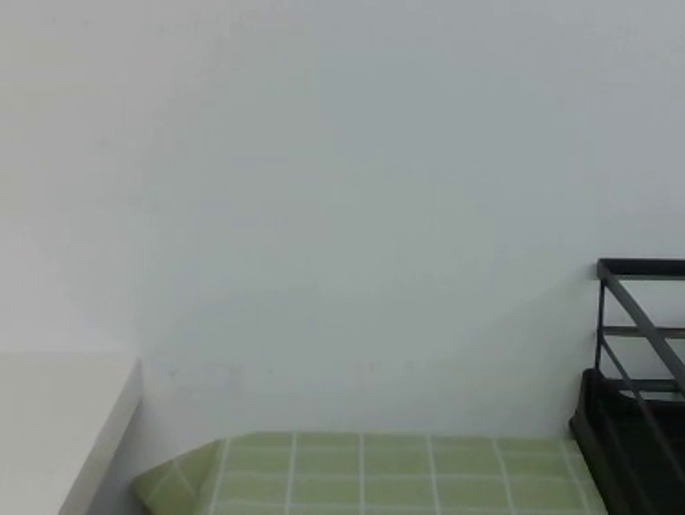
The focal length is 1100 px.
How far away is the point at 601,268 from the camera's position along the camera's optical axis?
786mm

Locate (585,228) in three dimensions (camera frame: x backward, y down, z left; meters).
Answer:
(-0.783, -0.021, -0.171)

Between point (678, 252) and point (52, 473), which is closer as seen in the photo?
point (52, 473)

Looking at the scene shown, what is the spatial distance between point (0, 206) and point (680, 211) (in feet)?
1.57

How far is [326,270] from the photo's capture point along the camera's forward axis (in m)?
0.79

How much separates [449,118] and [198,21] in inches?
7.13

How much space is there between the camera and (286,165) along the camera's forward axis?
0.77 meters

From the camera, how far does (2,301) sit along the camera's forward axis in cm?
80.7

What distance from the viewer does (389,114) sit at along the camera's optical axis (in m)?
0.76

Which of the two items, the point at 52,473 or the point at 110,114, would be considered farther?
the point at 110,114

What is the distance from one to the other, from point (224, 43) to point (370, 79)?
10.2 cm

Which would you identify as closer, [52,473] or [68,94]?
[52,473]

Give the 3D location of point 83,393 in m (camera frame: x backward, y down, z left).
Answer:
(-0.773, 0.095, 0.182)

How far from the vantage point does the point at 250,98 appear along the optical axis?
75.8 cm

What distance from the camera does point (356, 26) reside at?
2.438 ft

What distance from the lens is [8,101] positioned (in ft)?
2.50

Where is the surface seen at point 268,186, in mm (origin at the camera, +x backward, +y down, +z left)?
(-776, -50, 52)

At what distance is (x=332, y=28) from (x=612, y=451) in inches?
13.47

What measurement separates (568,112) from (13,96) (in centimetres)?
37.9

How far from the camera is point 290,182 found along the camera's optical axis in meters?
0.78

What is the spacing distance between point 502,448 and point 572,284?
12.9 centimetres
